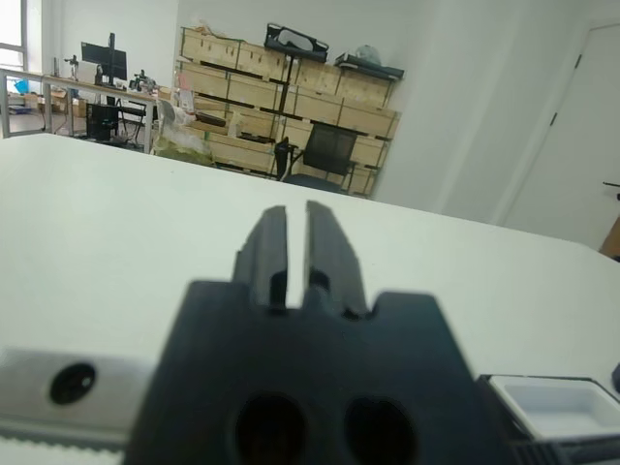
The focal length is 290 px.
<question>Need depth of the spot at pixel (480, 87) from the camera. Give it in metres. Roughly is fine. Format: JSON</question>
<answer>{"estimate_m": 2.4}</answer>
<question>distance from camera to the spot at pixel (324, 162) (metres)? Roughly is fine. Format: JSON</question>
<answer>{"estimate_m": 2.3}</answer>
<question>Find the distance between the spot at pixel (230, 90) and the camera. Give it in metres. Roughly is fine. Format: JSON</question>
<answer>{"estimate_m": 2.3}</answer>
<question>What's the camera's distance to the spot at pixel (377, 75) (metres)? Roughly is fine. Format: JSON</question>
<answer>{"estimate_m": 2.2}</answer>
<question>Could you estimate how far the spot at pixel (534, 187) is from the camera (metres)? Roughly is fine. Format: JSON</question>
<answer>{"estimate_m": 2.5}</answer>
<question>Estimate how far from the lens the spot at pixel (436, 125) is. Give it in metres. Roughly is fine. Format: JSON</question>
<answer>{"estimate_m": 2.5}</answer>
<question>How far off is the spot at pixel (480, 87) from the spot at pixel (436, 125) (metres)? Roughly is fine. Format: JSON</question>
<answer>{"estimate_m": 0.4}</answer>
